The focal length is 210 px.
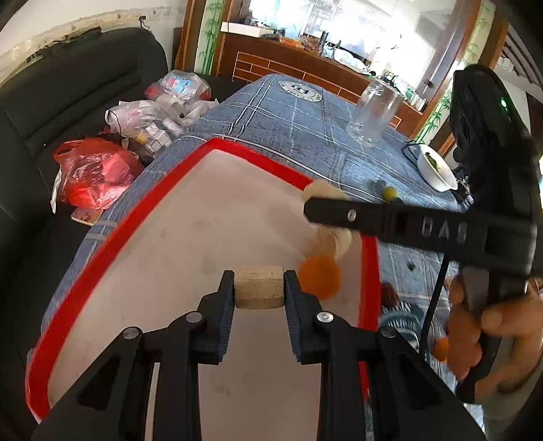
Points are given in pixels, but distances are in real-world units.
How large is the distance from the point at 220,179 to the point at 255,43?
107.5cm

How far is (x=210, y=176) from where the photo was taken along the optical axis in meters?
0.202

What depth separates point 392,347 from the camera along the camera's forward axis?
58mm

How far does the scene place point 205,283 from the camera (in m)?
0.145

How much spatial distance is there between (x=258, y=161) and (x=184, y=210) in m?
0.095

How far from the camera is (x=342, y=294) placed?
18.0 cm

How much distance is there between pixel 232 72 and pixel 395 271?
1249 millimetres

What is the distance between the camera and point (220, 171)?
211mm

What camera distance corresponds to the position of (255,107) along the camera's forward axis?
13.64 inches

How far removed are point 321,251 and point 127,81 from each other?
1010mm

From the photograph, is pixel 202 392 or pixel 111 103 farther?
pixel 111 103

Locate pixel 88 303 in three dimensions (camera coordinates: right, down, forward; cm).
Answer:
(-12.0, 5.6, 9.4)

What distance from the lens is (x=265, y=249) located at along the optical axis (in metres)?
0.182

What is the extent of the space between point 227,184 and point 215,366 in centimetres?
16.1

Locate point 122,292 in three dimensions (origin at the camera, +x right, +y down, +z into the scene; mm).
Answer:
(-102, 50, 115)

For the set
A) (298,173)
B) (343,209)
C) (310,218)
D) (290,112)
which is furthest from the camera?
(290,112)

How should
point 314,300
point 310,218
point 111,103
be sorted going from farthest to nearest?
1. point 111,103
2. point 310,218
3. point 314,300

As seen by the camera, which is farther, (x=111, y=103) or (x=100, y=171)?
(x=111, y=103)

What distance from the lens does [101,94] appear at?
0.515 metres

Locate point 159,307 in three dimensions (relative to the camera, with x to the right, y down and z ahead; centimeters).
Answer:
(-7.5, 5.9, 12.2)

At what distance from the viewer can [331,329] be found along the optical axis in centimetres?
7.1

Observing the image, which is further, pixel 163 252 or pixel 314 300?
pixel 163 252

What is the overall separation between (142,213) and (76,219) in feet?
1.749
